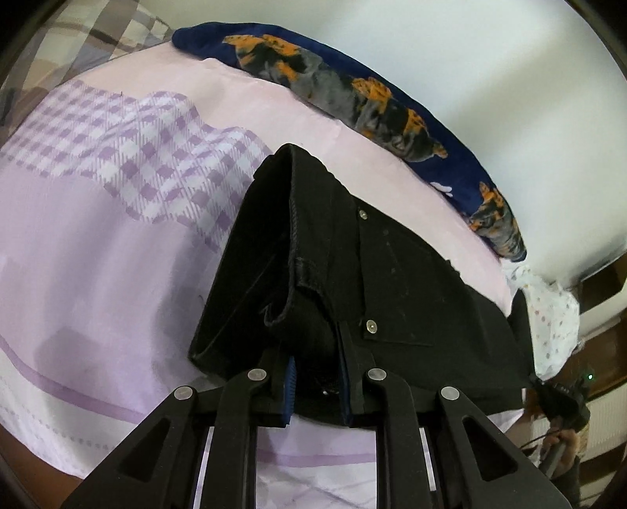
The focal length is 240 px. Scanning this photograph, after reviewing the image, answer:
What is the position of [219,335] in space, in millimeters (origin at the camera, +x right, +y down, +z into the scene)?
(-54, 46, 125)

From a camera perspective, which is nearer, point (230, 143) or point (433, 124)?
point (230, 143)

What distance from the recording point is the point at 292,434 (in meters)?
0.119

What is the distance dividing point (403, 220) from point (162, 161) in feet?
1.015

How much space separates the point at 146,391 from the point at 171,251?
8.6cm

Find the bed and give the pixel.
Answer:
(97, 242)

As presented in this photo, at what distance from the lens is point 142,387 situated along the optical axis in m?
0.091

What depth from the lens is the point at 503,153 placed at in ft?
1.583

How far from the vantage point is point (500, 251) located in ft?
2.049

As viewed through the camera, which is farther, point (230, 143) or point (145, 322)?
point (230, 143)

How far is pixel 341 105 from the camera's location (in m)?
0.348

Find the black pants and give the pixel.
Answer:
[352,266]

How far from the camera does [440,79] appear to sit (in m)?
0.385

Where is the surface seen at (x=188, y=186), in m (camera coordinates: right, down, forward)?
(-0.093, -0.051, 0.158)

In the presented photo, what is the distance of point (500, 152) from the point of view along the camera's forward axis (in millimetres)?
486

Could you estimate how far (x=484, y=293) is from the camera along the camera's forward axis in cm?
43.6

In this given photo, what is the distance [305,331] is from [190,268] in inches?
3.58

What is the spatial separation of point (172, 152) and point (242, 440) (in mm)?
205

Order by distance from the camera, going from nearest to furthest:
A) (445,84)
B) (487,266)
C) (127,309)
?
(127,309) < (445,84) < (487,266)
